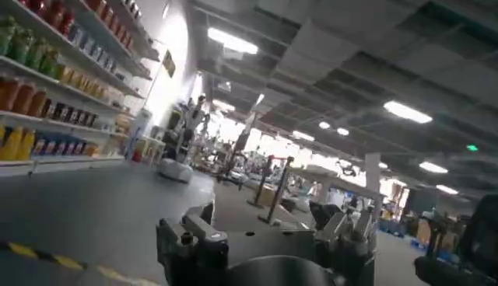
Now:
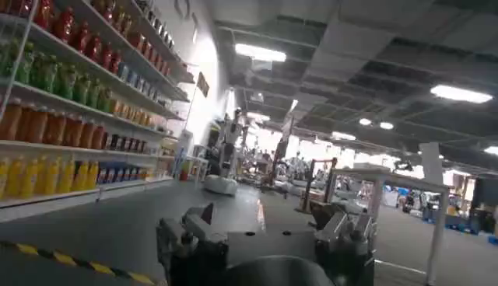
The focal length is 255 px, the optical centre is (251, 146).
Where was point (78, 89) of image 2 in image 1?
[17, 46]
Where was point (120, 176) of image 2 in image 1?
[61, 150]
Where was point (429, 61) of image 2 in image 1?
[387, 77]
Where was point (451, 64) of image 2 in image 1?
[404, 84]
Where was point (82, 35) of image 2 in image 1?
out of view
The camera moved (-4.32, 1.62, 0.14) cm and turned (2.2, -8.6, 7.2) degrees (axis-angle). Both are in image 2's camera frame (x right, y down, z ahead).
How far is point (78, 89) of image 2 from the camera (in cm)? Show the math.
In image 1: (17, 46)
Lens distortion: small
Corrected for the turn = (17, 46) rotated by (-2.2, 8.6, -7.2) degrees = (73, 92)
Parallax in x = 73 − 78 = -5 px, too small to triangulate
Estimated depth ≈ 168.4 cm
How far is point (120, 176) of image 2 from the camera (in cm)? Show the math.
In image 1: (61, 150)
Lens distortion: small
Corrected for the turn = (61, 150) rotated by (-2.2, 8.6, -7.2) degrees = (117, 178)
Parallax in x = 117 − 120 = -3 px, too small to triangulate
Estimated depth ≈ 250.1 cm
